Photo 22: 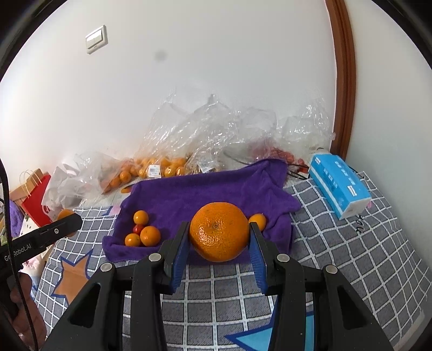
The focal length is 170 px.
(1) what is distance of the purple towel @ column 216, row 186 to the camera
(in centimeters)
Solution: Approx. 40.2 cm.
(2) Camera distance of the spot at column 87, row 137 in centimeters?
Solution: Approx. 47.1 cm.
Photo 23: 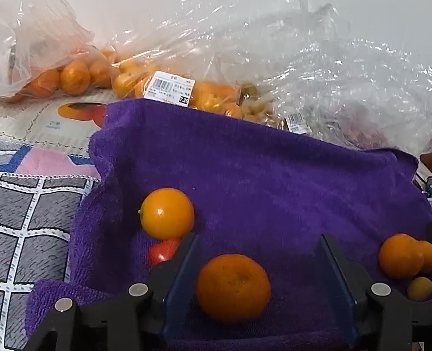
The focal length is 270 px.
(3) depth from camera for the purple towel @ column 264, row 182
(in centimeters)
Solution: Approx. 24.5 cm.
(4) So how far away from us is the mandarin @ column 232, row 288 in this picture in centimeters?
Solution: Approx. 12.4 cm.
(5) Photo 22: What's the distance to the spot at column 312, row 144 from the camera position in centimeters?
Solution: Approx. 44.1 cm.
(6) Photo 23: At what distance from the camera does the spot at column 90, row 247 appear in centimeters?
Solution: Approx. 11.4 cm.
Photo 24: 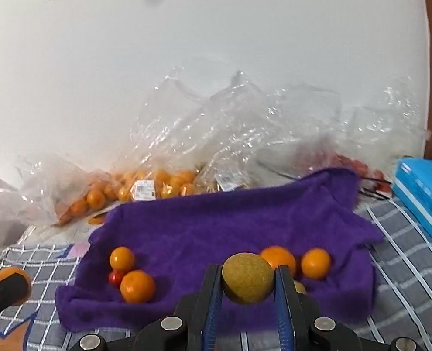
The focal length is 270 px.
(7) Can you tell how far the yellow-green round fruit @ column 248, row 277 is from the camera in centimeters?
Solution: Approx. 10.2 cm.
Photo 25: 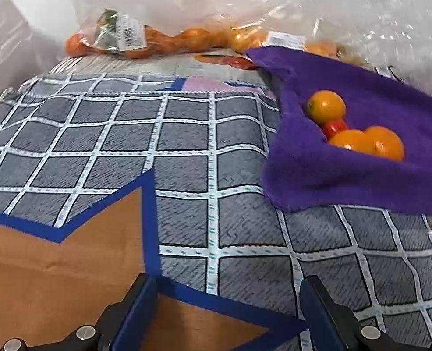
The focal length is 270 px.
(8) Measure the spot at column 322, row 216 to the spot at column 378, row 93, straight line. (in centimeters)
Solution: Approx. 25.1 cm.
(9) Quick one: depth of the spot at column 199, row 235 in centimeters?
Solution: Approx. 13.4 cm.
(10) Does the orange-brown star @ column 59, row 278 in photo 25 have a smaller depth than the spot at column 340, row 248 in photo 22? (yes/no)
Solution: Yes.
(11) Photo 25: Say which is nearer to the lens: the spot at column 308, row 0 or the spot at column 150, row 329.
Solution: The spot at column 150, row 329.
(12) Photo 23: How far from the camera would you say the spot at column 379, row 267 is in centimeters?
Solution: Approx. 19.1 cm.
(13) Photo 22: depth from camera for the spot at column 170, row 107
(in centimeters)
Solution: Approx. 36.9 cm.
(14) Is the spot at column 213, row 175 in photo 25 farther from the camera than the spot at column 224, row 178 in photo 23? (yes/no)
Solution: No.
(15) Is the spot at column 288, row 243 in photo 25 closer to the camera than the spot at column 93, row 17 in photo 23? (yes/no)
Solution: Yes.
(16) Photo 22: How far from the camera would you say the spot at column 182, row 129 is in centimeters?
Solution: Approx. 44.8 cm.
